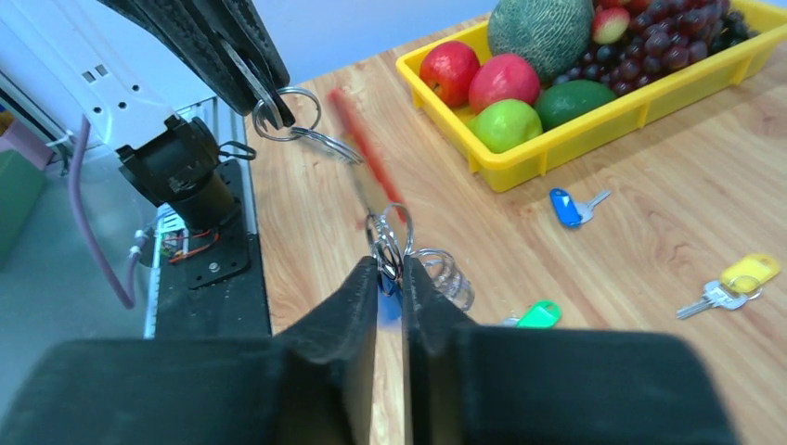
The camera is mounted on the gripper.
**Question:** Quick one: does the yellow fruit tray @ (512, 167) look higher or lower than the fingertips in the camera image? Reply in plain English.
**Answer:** The yellow fruit tray @ (512, 167) is higher in the camera image.

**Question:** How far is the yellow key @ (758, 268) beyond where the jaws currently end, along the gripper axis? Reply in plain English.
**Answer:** Along the gripper's pointing direction, the yellow key @ (758, 268) lies ahead of the fingertips by 9.2 cm.

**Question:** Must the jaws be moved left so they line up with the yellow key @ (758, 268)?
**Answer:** No

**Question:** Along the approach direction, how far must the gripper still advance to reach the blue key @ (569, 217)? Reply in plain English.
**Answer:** Moving straight along its axis, the tool tip reaches the level of the blue key @ (569, 217) after 16.3 cm.

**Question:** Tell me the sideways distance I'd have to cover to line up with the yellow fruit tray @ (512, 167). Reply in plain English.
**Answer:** In the left-right direction, the yellow fruit tray is displaced from the claw by 12.7 cm right.

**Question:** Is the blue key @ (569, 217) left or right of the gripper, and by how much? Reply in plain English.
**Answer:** The arm's lateral step to align the jaws with the blue key @ (569, 217) is 17.7 cm right.

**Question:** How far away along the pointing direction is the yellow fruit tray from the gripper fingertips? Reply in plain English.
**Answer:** For the fingertips to be even with the yellow fruit tray, the arm must advance 21.2 cm.

